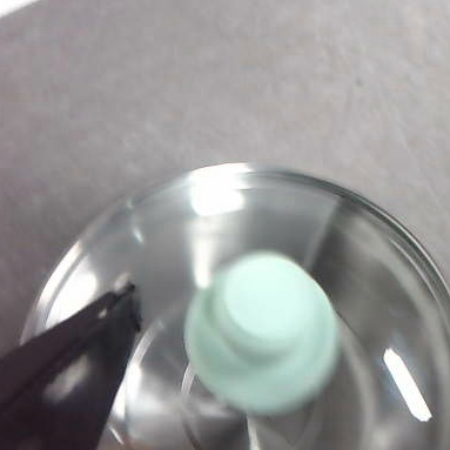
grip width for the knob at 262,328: 5.0 cm
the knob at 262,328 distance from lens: 15.3 cm
